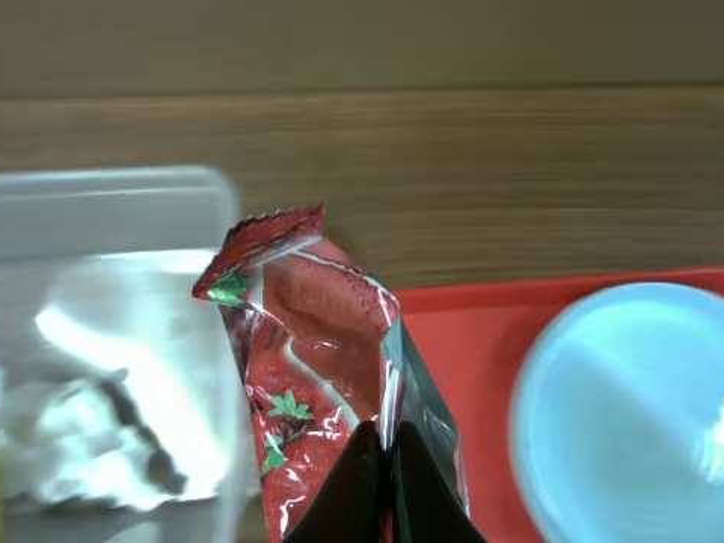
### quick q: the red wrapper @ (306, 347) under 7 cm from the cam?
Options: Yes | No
No

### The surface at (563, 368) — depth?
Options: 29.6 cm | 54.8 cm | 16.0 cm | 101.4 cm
29.6 cm

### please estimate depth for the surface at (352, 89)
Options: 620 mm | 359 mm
359 mm

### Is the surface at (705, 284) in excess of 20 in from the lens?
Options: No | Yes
No

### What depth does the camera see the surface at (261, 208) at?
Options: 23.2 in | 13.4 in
13.4 in

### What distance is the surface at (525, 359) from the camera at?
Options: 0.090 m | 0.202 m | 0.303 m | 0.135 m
0.303 m

